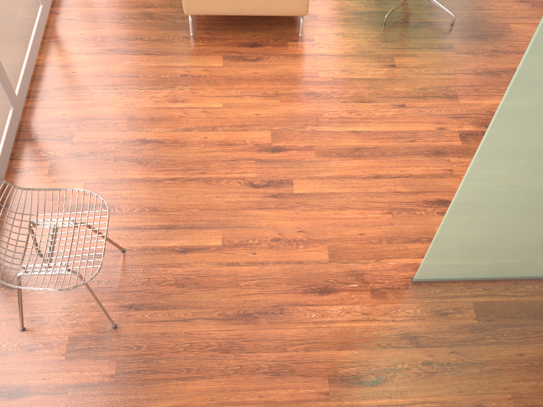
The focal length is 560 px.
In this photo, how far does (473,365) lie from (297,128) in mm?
1790

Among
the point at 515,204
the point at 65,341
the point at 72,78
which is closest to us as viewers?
the point at 515,204

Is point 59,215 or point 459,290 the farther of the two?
point 59,215

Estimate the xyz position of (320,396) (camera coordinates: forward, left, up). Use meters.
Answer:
(2.54, -0.23, -0.91)

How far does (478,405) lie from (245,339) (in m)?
1.16

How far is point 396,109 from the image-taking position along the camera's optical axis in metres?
3.74

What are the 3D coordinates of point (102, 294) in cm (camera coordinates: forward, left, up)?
(284, 87, -47)

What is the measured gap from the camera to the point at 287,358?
265 centimetres

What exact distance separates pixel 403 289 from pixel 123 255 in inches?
59.5

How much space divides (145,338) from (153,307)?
0.57 ft

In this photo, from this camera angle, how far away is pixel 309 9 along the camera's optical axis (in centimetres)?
437

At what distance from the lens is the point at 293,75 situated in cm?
391

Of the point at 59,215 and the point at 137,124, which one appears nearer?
the point at 59,215

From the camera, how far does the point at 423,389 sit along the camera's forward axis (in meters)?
2.57

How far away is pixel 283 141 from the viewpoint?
3532 mm

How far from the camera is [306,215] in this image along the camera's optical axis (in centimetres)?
319

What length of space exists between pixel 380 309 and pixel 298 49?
82.4 inches

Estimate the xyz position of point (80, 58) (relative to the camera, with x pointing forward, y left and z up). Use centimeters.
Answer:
(394, 130, 98)

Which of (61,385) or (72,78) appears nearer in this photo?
(61,385)

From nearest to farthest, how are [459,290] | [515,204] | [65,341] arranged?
[515,204] → [65,341] → [459,290]

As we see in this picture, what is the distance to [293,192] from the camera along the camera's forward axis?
3.29 metres

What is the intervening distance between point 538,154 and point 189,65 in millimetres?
2506

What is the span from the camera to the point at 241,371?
2.60 m
